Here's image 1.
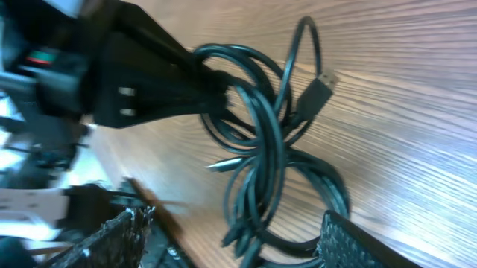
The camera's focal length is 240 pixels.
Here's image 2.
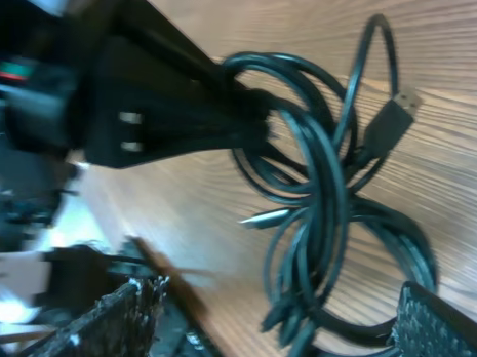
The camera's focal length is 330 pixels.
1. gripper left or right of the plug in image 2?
Left
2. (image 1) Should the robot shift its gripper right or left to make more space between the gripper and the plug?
Left
